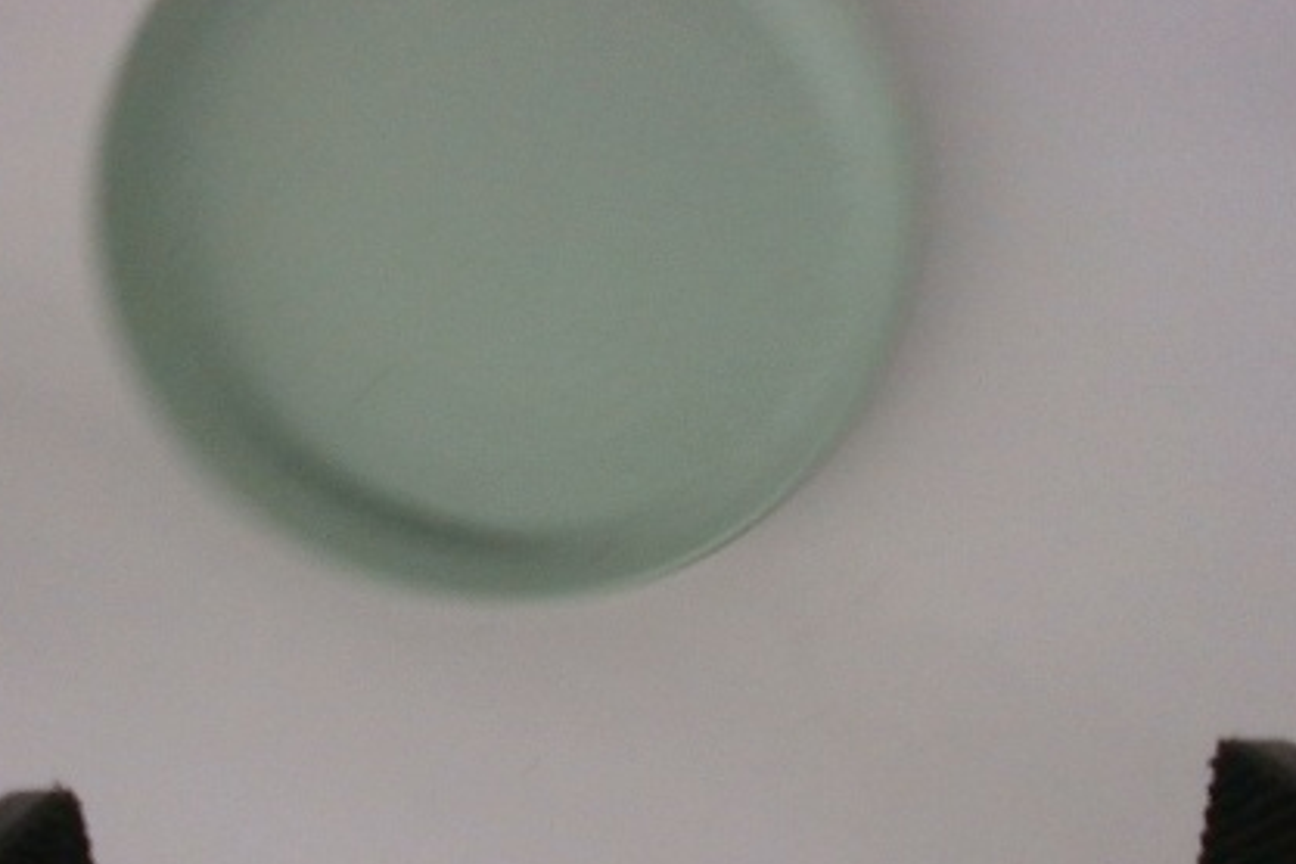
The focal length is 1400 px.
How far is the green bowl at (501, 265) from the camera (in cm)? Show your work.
Real size ≈ 18.1 cm
Edges: (110, 281), (902, 281)
Size in pixels = 902 - 110 = 792 px
Distance from the camera = focal length * real size / size in pixels = 1400 * 18.1 / 792 = 32.0 cm
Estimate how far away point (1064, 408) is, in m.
0.306
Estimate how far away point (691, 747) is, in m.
0.307
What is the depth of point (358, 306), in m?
0.328
